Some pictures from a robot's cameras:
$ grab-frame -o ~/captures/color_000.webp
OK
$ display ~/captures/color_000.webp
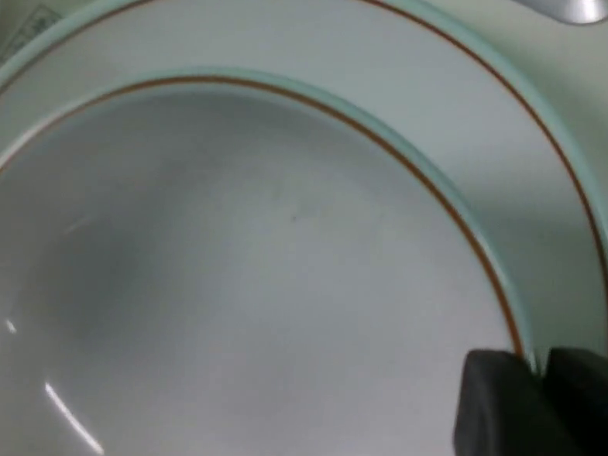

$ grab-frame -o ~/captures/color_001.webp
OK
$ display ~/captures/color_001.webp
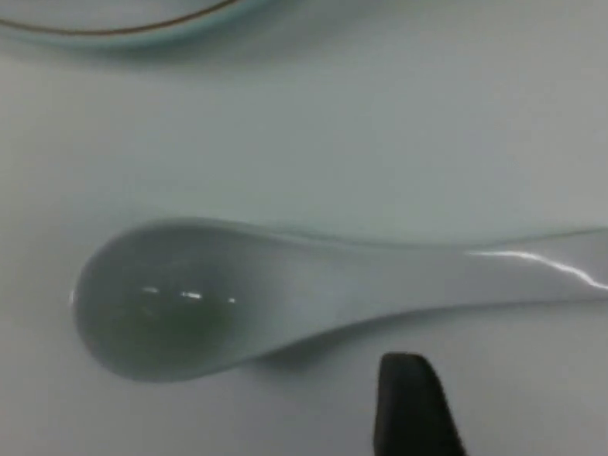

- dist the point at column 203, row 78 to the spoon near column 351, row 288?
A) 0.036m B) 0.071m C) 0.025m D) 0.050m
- B)
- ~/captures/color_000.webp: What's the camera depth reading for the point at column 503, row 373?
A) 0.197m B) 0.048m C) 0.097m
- C)
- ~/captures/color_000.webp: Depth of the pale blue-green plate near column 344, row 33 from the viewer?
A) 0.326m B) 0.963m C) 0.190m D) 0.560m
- C)
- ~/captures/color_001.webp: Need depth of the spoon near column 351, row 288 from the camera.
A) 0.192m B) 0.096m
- A)
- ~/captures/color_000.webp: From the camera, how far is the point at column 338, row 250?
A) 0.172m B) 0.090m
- A)
